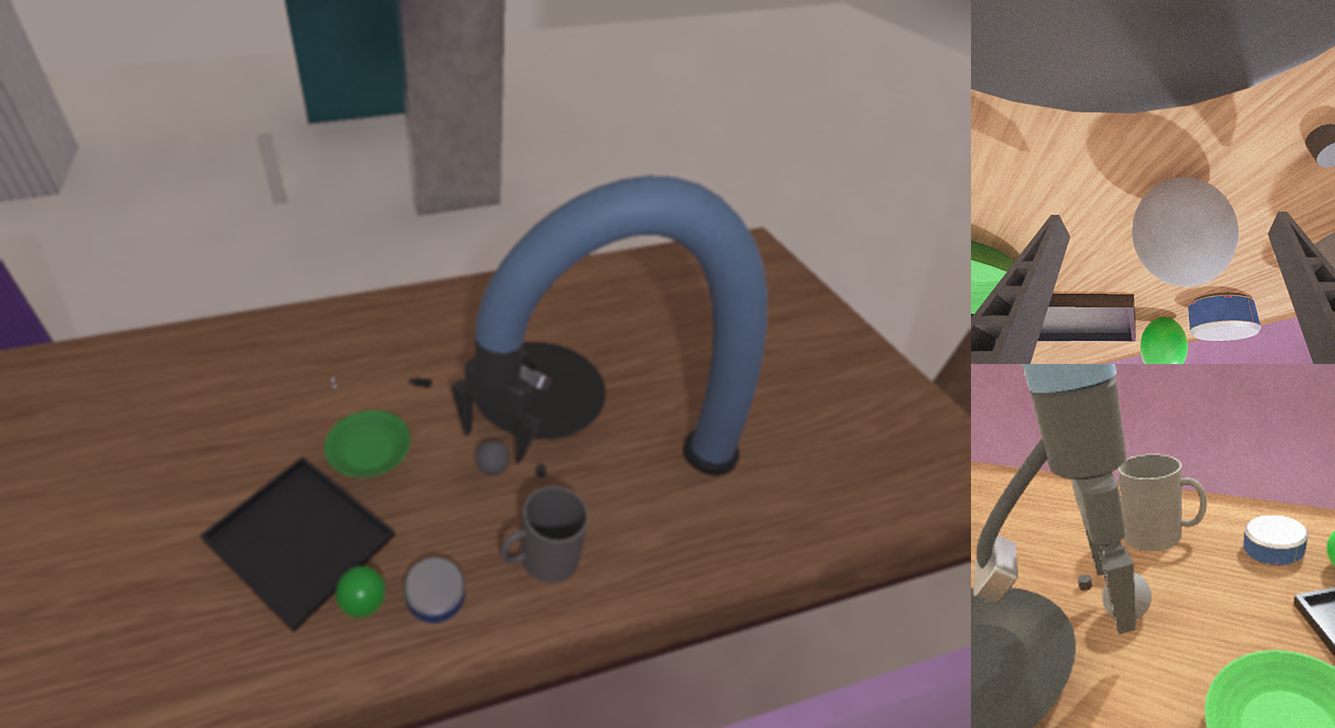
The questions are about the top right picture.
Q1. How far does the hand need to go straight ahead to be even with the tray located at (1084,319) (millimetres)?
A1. 48 millimetres.

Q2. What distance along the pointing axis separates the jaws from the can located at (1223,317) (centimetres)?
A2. 2.1 centimetres.

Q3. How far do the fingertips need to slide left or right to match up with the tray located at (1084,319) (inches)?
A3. Left: 4.8 inches.

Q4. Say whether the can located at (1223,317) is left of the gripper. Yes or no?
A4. No.

